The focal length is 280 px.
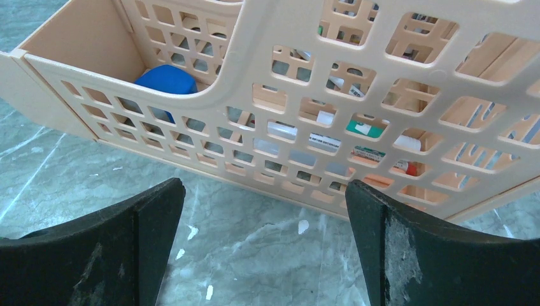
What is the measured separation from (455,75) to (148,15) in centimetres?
20.8

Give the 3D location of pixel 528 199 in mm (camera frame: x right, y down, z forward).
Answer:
(208, 39, 224)

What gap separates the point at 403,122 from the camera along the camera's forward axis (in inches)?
4.70

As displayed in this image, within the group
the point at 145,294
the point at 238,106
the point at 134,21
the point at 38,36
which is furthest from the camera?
the point at 134,21

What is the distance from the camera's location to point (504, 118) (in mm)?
105

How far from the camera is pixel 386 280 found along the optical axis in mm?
95

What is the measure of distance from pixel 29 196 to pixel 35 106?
6.5cm

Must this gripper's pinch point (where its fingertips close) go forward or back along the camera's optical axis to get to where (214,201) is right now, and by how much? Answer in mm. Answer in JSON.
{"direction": "forward", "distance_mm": 55}

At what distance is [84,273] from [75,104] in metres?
0.142

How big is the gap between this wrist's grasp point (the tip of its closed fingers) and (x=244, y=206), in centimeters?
6.1

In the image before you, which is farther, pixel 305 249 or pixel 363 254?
pixel 305 249

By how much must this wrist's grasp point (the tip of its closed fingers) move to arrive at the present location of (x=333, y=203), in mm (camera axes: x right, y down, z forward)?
(47, 17, 44)

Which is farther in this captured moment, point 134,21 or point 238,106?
point 134,21

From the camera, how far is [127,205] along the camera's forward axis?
0.353ft

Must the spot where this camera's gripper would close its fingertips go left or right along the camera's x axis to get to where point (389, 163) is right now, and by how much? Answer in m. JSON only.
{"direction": "right", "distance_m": 0.065}

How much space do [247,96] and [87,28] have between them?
0.138 meters

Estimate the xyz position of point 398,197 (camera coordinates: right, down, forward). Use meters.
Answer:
(0.075, 0.028, 0.168)

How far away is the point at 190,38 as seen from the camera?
214 mm

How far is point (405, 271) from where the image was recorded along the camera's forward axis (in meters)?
0.081

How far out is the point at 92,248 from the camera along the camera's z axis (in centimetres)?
7.7

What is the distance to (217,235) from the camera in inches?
7.58

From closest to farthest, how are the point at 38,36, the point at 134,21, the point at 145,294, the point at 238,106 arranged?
the point at 145,294 → the point at 238,106 → the point at 38,36 → the point at 134,21

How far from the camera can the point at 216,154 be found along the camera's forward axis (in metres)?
0.182

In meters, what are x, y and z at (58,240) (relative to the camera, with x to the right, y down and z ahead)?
(-0.053, 0.022, 0.066)

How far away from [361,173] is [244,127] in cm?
7.1

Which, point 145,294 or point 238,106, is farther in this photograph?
point 238,106

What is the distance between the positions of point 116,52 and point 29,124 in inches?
3.83
